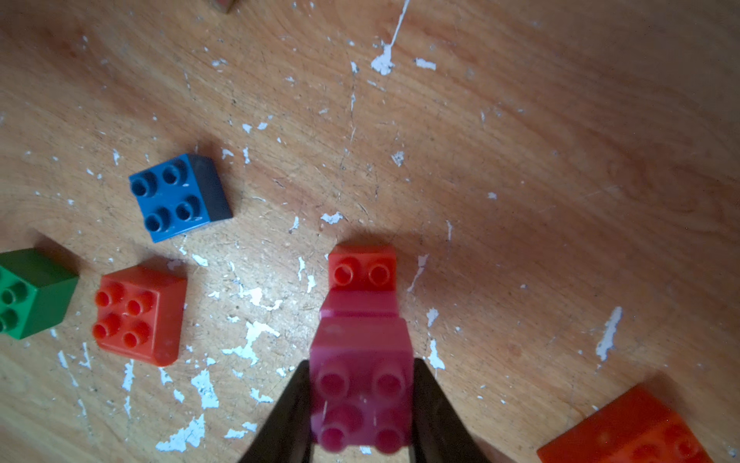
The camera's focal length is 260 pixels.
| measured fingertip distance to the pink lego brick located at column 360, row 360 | 0.029 meters |
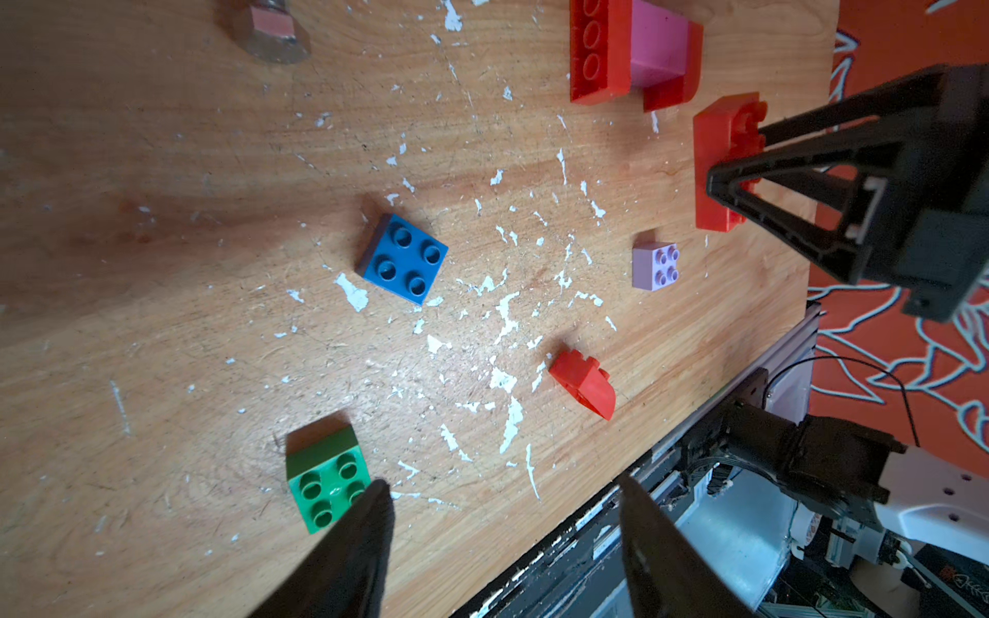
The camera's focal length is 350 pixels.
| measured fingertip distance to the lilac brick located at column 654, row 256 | 0.232 meters |
